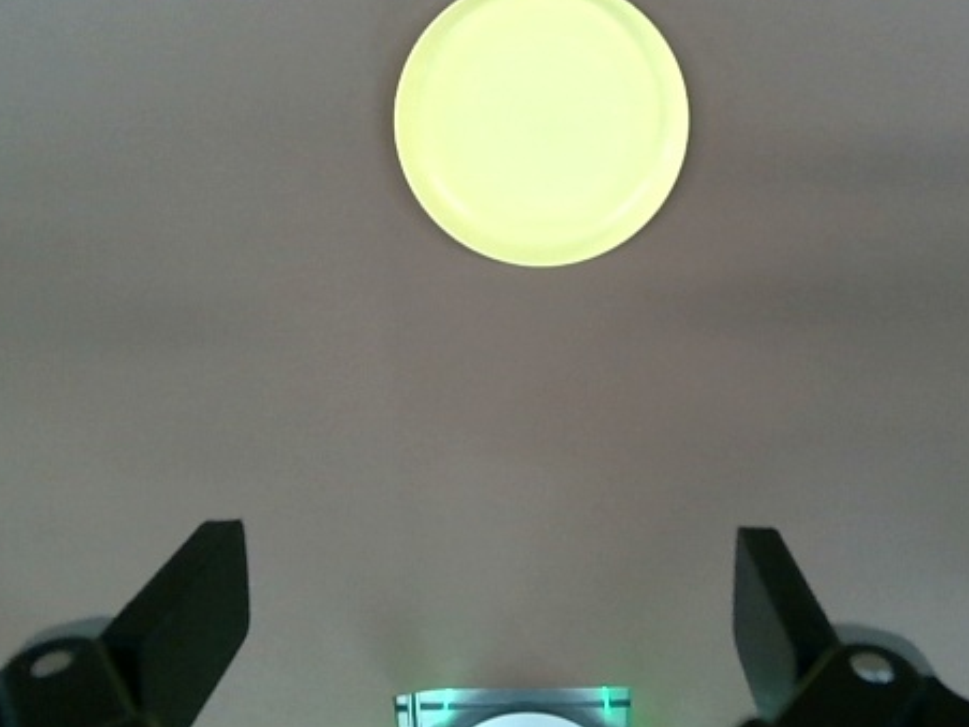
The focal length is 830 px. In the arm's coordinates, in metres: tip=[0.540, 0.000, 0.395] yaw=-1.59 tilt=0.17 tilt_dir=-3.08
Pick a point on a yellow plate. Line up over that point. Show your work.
Yellow plate: at (541, 97)
Spot straight below the gripper: (521, 165)
Gap right in the picture ≈ 0.014 m
Gap up in the picture ≈ 0.044 m
Picture right, in the arm's axes = (cos(yaw), sin(yaw)) = (cos(-1.59), sin(-1.59)) = (-0.019, -1.000)
Picture up, in the arm's axes = (-sin(yaw), cos(yaw)) = (1.000, -0.019)
Move = gap right × picture right + gap up × picture up = 0.014 × (-0.019, -1.000) + 0.044 × (1.000, -0.019) = (0.044, -0.015) m
Goal = tip + move = (0.540, 0.000) + (0.044, -0.015) = (0.584, -0.015) m
Length of the move = √(0.044² + (-0.015)²) = 0.046 m
Lined up to begin with (within 0.02 m)? 0.046 ≥ 0.02, so no
